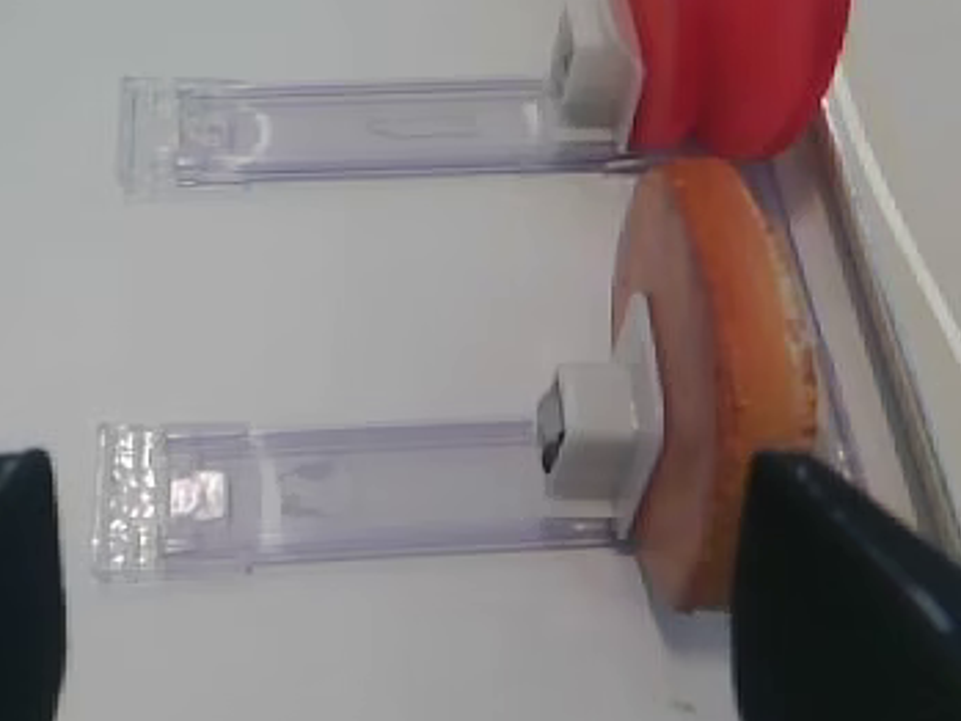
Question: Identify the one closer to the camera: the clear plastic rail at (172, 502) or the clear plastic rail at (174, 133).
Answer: The clear plastic rail at (172, 502)

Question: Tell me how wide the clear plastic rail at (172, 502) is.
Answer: 33 millimeters

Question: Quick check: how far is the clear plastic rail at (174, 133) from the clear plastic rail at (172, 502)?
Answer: 115 millimeters

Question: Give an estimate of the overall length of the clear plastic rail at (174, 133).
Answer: 146 millimeters

